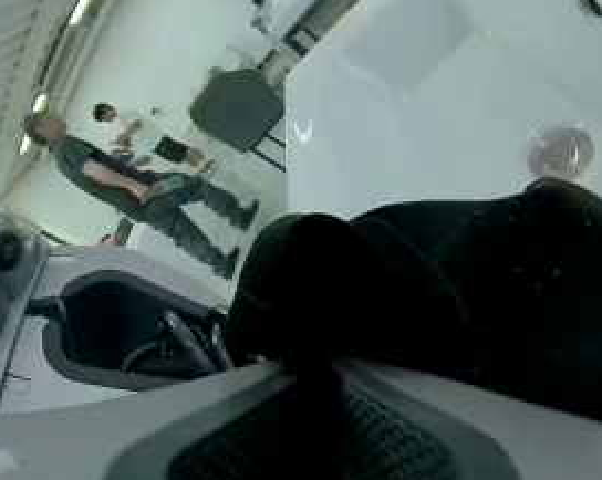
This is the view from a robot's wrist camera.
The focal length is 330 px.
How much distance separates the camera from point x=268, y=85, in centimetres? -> 163.3 centimetres
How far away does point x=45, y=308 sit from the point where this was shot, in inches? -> 5.4 inches
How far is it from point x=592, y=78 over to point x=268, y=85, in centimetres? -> 164.0 centimetres
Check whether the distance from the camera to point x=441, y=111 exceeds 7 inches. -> yes
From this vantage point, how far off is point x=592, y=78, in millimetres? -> 199 millimetres
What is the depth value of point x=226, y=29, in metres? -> 3.779 metres
